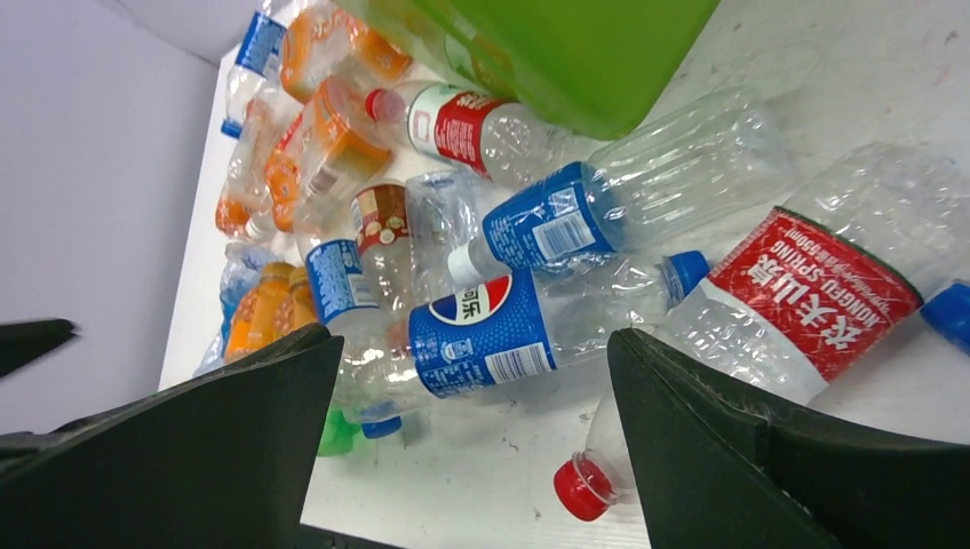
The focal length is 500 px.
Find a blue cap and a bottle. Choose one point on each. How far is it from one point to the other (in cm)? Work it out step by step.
Blue cap: pixel (944, 313), depth ≈ 19.9 cm
Bottle: pixel (853, 251), depth ≈ 20.1 cm
Offset across the image ≈ 4.3 cm
Depth offset = 20.1 - 19.9 = 0.2 cm
Straight-line distance = √(offset across the image² + depth offset²) = √(4.3² + 0.2²) = 4.3 cm
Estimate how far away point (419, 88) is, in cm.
40.5
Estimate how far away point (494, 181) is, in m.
0.36
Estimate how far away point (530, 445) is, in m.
0.33
